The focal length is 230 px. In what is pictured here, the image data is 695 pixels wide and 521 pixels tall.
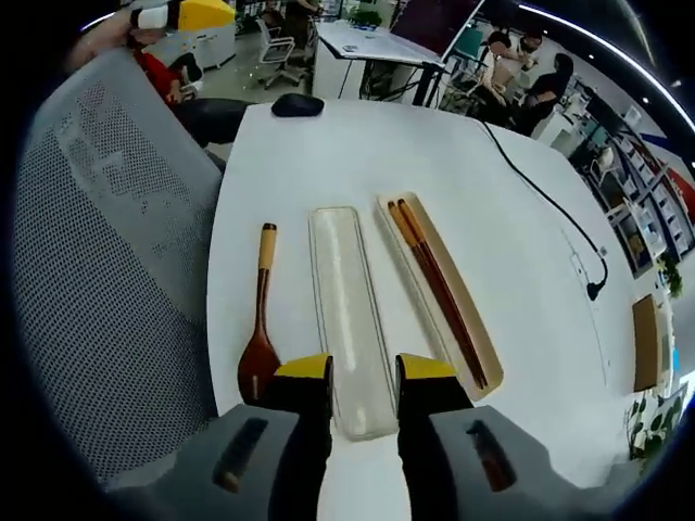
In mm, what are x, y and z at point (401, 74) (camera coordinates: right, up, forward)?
(430, 1819, 1768)

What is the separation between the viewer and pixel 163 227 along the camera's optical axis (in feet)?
0.549

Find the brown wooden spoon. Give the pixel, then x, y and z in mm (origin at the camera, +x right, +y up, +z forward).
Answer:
(260,350), at (-82, -79, 166)

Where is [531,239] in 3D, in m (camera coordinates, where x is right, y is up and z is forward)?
(0.291, 0.025, 0.307)

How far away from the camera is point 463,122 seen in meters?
0.483

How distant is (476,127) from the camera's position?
19.22 inches

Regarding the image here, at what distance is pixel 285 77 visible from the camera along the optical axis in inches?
88.88

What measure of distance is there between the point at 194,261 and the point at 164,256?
0.045m

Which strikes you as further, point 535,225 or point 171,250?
point 535,225

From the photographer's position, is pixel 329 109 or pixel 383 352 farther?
pixel 329 109

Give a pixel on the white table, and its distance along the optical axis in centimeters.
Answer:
(326,152), 31.8 centimeters

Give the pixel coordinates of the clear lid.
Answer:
(345, 315)

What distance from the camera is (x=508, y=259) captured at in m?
0.274

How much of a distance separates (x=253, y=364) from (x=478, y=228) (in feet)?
1.025

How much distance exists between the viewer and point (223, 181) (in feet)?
0.867

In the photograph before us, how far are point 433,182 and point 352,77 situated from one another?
6.189 feet

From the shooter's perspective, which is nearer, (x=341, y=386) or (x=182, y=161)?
(x=341, y=386)

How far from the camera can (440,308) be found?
0.218m

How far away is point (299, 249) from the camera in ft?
0.763

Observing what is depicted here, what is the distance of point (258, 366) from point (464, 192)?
35.0 cm

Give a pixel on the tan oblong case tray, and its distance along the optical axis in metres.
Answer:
(489,382), 0.170 metres

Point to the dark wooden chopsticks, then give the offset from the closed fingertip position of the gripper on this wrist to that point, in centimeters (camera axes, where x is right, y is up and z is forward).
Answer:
(438,278), offset (7.2, 3.0, 10.2)
